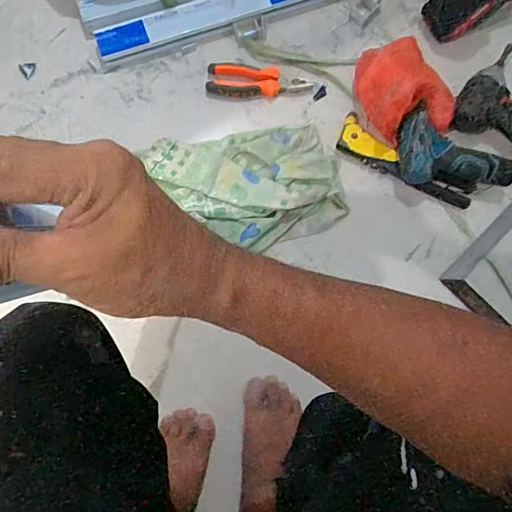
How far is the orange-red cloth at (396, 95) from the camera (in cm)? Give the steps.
Edges: (392, 41), (443, 133)
Actual size across the view ≈ 18.7 cm
Size in the image = √((443 − 392)² + (133 − 41)²) = 105 px
Focal length ≈ 460 px
Distance = focal length × actual size / size in the image = 460 × 18.7 / 105 = 81.9 cm
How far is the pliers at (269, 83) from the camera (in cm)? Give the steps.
Edges: (208, 75), (320, 85)
Actual size across the view ≈ 21.1 cm
Size in the image = √((320 − 208)² + (85 − 75)²) = 112 px
Distance = focal length × actual size / size in the image = 460 × 21.1 / 112 = 86.7 cm
